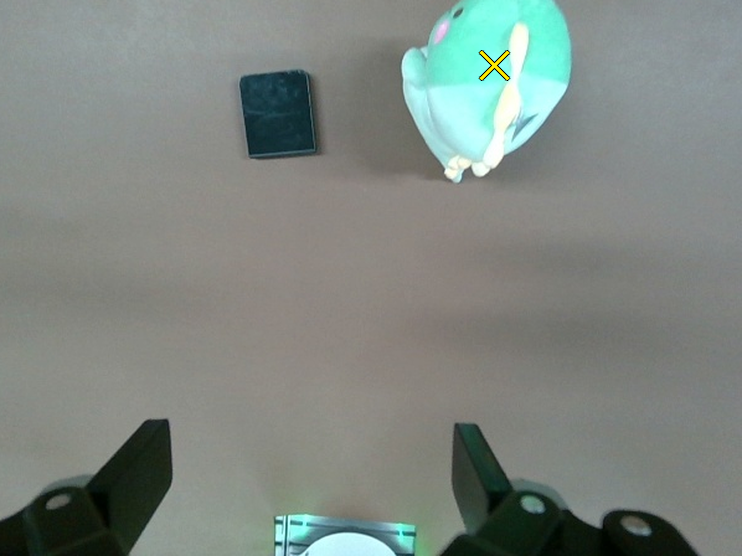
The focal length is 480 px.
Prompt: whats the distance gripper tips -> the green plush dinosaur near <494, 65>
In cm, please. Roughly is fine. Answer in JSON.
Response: {"estimate_cm": 27}

